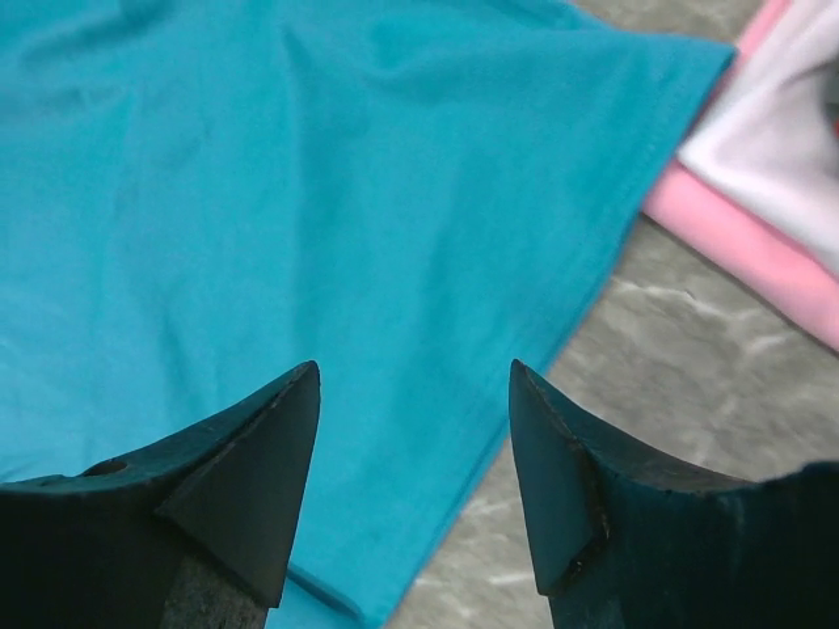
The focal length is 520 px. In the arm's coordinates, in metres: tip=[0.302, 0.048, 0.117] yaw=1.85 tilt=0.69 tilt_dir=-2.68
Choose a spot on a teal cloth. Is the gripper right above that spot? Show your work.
Teal cloth: pixel (388, 190)
Where the gripper would land: (453, 307)
Gap right in the picture ≈ -0.031 m
Gap up in the picture ≈ 0.056 m
Picture right, in the arm's axes = (cos(yaw), sin(yaw)) = (cos(1.85), sin(1.85)) = (-0.276, 0.961)
Picture up, in the arm's axes = (-sin(yaw), cos(yaw)) = (-0.961, -0.276)
Move = gap right * picture right + gap up * picture up = -0.031 * (-0.276, 0.961) + 0.056 * (-0.961, -0.276) = (-0.045, -0.045) m
New position = tip + move = (0.302, 0.048) + (-0.045, -0.045) = (0.257, 0.003) m
Distance to move = sqrt((-0.045)^2 + (-0.045)^2) = 0.064 m
Lined up (within 0.02 m)? 0.064 >= 0.02, so no
